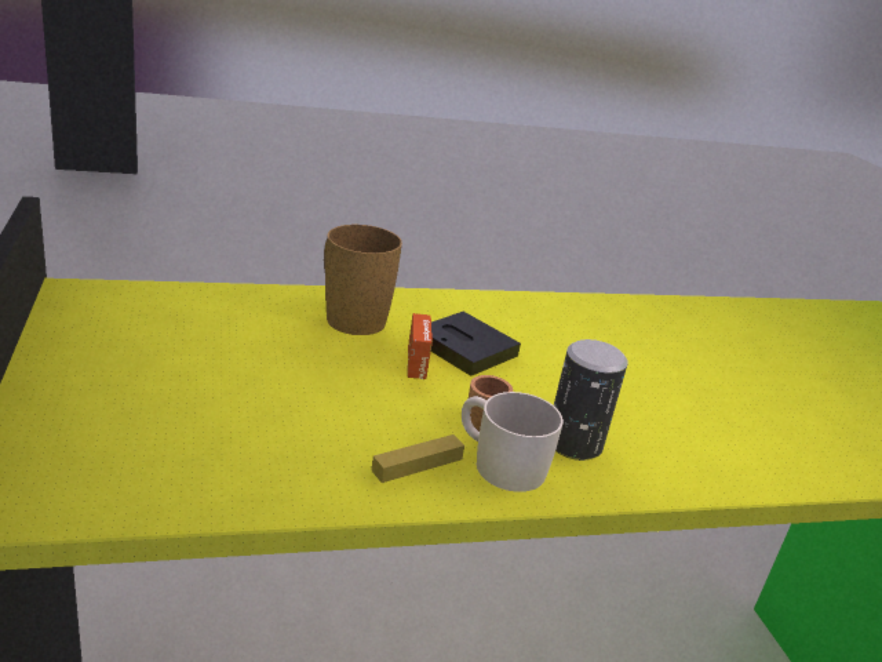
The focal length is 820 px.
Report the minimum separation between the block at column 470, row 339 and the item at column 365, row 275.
4 centimetres
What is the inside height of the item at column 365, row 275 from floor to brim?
12 centimetres
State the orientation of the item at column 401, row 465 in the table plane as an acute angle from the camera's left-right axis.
33 degrees
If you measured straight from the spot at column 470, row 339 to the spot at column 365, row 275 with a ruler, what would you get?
17 centimetres
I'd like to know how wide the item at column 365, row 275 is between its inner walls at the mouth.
9 centimetres
